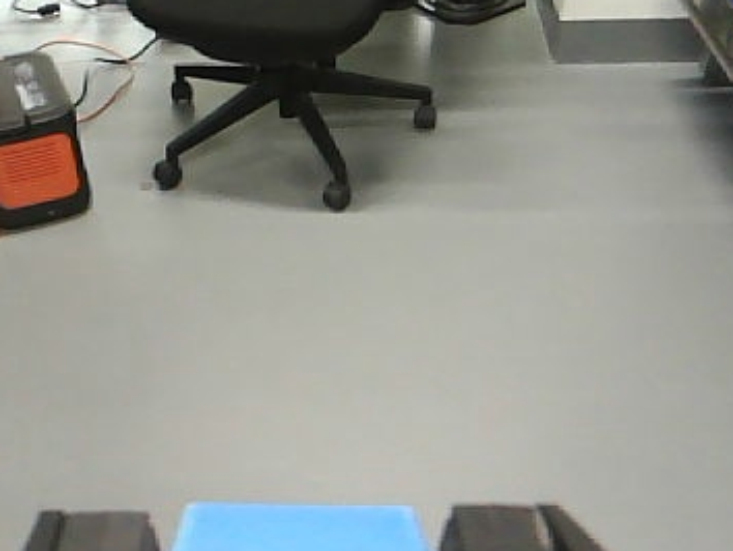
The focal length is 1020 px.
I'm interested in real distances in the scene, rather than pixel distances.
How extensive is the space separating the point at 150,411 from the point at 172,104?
40.52 inches

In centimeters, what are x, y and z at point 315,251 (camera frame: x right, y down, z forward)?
(-9.9, -4.6, 198.3)

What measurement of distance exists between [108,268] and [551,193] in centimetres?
90.5

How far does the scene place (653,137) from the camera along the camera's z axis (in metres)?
2.30

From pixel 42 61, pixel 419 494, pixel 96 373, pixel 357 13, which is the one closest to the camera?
pixel 419 494

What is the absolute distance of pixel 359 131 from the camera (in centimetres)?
233.5

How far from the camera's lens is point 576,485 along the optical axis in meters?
1.53

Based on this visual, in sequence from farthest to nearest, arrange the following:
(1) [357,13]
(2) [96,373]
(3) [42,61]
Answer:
(3) [42,61] > (1) [357,13] > (2) [96,373]

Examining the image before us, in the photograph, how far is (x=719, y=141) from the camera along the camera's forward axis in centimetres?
227.7

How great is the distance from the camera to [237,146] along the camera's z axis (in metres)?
2.29

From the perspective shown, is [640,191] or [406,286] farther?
[640,191]

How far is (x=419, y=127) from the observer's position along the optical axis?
2.34 m

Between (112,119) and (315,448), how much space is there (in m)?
1.15

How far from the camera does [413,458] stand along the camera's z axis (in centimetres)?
157.2

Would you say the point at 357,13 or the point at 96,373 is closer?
the point at 96,373

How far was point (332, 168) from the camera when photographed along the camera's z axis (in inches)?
81.48

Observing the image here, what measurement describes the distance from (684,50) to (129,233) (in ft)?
4.61

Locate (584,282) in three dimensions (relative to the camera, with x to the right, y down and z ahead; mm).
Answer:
(396, 14, 1907)

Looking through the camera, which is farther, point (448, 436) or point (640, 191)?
point (640, 191)

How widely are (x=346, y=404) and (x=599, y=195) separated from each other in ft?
2.55

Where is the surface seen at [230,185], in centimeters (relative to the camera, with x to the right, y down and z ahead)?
(-28.8, -19.2, 216.6)

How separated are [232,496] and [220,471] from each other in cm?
5.4

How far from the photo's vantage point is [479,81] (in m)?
2.51
